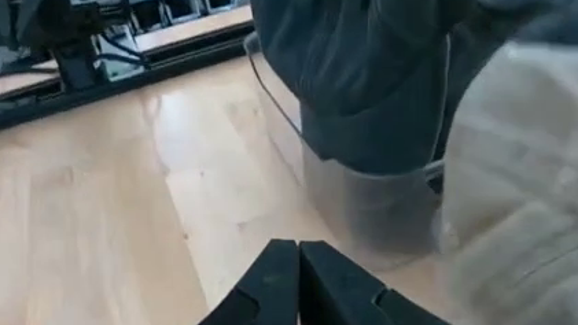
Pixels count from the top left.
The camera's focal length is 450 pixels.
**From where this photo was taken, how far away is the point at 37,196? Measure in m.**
0.46 meters.

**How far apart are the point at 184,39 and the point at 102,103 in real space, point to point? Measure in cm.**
18 centimeters.

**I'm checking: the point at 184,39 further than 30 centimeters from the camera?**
Yep.

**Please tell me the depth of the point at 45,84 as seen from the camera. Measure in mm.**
619 millimeters.

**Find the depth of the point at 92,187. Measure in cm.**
46 centimeters.

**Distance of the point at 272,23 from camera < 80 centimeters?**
Yep.

